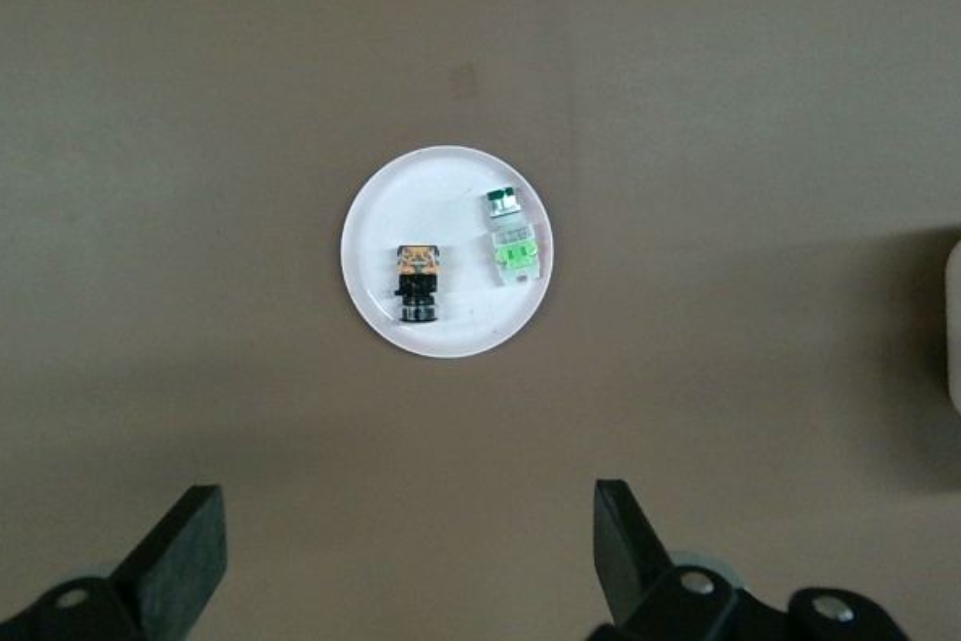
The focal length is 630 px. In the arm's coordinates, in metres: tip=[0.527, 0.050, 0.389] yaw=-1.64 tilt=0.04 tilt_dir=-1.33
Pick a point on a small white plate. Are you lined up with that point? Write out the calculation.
Small white plate: pixel (427, 197)
Spot straight below the gripper: (423, 299)
Offset right in the picture: about 0.005 m
Offset up in the picture: about 0.089 m
Picture right, in the arm's axes = (cos(yaw), sin(yaw)) = (cos(-1.64), sin(-1.64)) = (-0.069, -0.998)
Picture up, in the arm's axes = (-sin(yaw), cos(yaw)) = (0.998, -0.069)
Move = offset right * picture right + offset up * picture up = 0.005 * (-0.069, -0.998) + 0.089 * (0.998, -0.069) = (0.088, -0.011) m
New position = tip + move = (0.527, 0.050) + (0.088, -0.011) = (0.615, 0.039) m
Length of the move = sqrt(0.088^2 + (-0.011)^2) = 0.089 m
Lined up (within 0.02 m)? 0.089 >= 0.02, so no
